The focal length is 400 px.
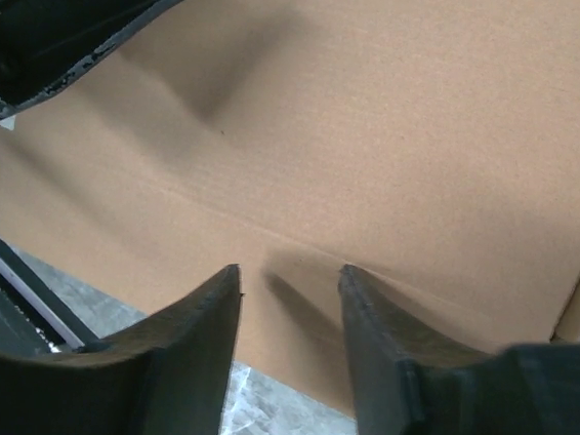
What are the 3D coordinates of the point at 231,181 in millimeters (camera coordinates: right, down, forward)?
(-24, -15, 167)

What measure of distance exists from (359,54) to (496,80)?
0.05m

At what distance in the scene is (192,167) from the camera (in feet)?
0.57

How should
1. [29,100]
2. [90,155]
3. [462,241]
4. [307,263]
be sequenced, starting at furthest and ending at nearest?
[90,155] → [307,263] → [462,241] → [29,100]

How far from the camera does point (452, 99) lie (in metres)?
0.13

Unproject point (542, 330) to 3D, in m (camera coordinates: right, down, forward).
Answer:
(0.085, 0.038, 0.131)

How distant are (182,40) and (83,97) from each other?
0.193 ft

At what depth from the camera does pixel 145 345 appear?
0.253ft

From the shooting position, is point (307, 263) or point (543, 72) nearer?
point (543, 72)

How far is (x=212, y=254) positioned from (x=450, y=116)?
11.0 cm

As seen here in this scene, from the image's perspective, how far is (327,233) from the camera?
15.4cm

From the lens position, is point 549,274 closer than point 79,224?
Yes

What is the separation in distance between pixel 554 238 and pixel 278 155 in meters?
0.10

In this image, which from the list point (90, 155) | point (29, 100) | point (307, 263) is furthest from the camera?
point (90, 155)

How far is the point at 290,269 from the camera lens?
0.16 meters

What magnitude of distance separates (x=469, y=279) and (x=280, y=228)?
0.07 metres

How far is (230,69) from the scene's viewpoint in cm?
16.0

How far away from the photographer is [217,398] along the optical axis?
114mm

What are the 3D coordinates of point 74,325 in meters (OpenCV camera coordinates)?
(-0.158, 0.079, 0.297)

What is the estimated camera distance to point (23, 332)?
315 millimetres

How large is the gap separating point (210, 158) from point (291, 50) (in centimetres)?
5.4

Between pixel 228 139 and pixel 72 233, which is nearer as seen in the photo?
pixel 228 139

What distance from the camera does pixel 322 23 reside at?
0.474 feet
